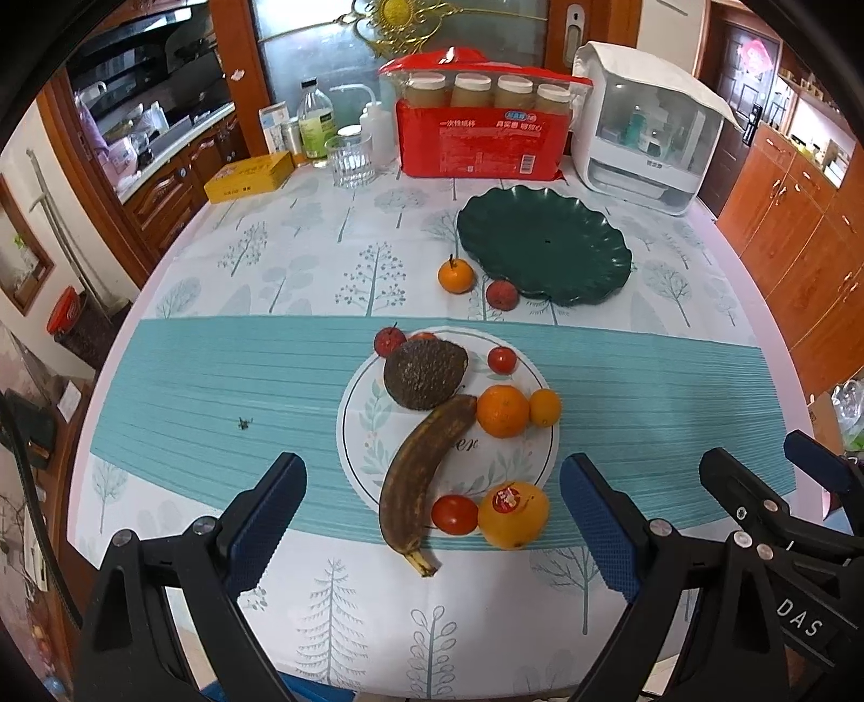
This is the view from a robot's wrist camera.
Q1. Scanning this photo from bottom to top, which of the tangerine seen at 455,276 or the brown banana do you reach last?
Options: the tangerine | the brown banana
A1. the tangerine

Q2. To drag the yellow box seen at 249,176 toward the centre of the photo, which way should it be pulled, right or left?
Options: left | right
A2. right

